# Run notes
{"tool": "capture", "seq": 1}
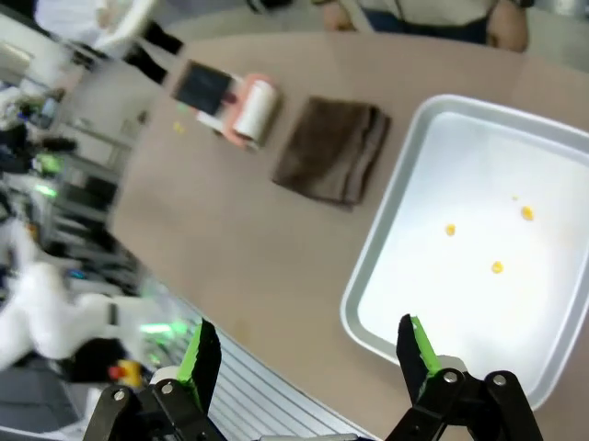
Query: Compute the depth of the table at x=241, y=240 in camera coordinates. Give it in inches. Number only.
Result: 23
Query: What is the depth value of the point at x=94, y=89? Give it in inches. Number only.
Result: 143
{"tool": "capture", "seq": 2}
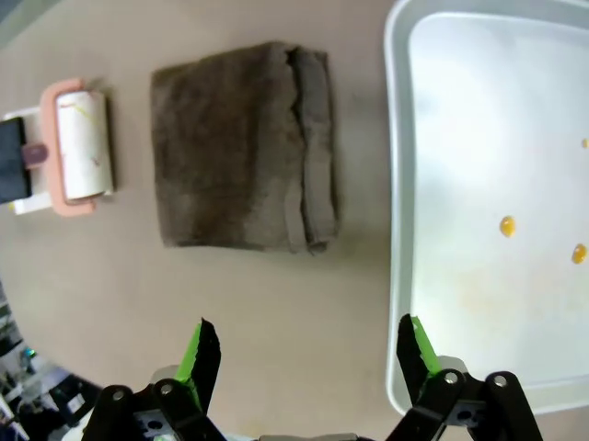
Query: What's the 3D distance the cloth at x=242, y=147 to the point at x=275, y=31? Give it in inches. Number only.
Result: 4
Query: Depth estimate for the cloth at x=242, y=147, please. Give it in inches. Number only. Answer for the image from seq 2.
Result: 10
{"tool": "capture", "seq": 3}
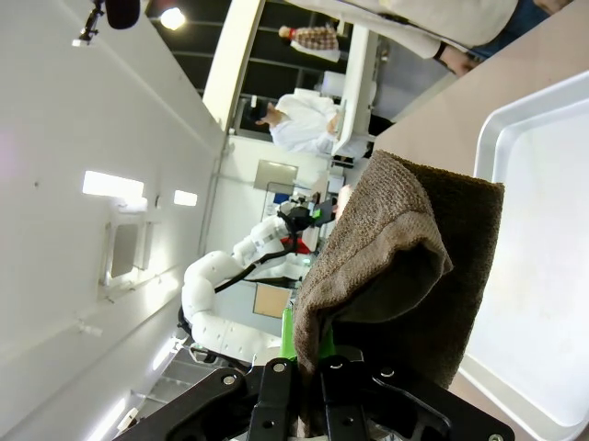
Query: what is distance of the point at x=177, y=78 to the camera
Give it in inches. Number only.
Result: 137
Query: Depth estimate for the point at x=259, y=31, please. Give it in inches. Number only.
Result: 243
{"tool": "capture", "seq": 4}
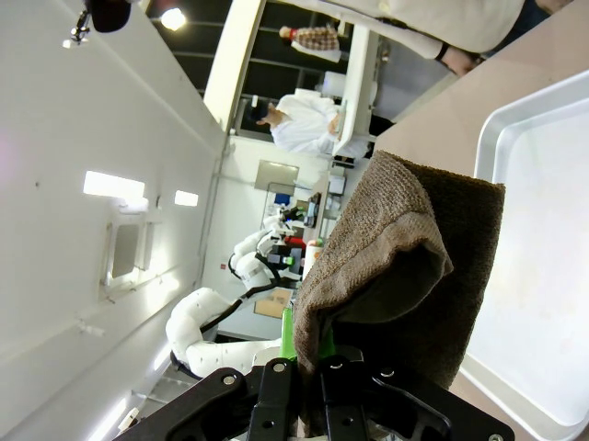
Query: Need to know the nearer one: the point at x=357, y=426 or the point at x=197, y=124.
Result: point at x=357, y=426
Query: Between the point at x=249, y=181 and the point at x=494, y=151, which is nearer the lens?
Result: point at x=494, y=151
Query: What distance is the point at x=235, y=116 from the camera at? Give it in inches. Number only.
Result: 245
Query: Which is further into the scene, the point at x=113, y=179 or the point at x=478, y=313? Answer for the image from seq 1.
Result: point at x=113, y=179
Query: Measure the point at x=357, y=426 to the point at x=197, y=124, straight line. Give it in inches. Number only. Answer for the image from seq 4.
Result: 193
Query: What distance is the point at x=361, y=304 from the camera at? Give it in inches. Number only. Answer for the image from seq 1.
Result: 17
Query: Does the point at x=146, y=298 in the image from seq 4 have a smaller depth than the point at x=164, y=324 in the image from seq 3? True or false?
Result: True.
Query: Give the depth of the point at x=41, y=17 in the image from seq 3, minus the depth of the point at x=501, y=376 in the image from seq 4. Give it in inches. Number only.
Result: 35
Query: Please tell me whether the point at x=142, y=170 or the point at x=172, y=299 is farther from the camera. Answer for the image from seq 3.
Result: point at x=172, y=299
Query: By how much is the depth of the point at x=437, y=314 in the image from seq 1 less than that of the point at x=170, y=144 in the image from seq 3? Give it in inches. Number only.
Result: 132
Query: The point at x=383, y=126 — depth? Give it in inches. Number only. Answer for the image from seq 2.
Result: 9
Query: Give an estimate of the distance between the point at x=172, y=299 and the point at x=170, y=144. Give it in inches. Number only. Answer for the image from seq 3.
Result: 90
